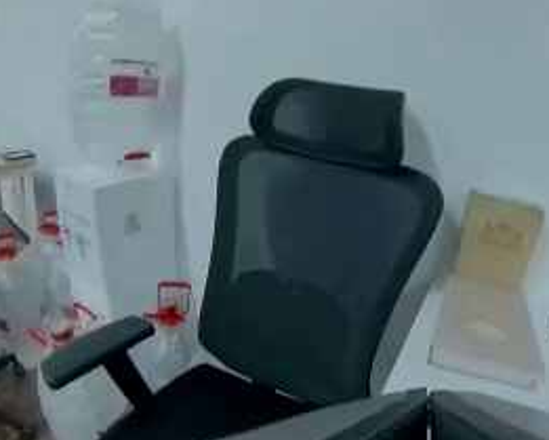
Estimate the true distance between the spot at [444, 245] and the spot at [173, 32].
About 106.7 centimeters.
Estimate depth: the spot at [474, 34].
About 51.6 centimeters.
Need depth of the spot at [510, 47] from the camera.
About 47.5 centimeters.
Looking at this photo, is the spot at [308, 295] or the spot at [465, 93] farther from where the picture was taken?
The spot at [308, 295].
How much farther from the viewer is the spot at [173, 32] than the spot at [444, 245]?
About 39.3 centimeters.
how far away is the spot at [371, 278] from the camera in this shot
About 62.4 centimeters.
